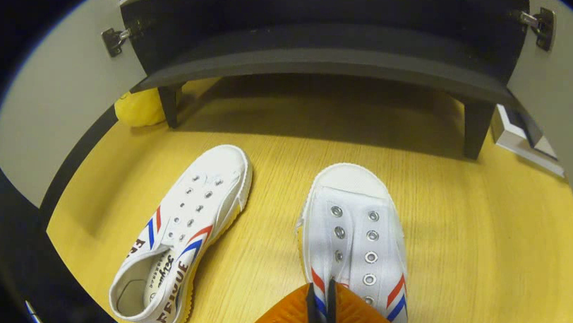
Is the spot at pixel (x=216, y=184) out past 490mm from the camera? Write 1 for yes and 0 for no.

0

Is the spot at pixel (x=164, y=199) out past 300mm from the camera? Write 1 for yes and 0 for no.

0

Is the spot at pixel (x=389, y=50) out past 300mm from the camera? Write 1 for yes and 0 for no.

0

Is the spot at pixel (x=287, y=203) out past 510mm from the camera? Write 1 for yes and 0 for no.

0

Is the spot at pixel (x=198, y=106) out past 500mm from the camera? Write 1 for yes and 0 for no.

0

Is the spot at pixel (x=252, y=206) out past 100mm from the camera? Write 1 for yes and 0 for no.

1

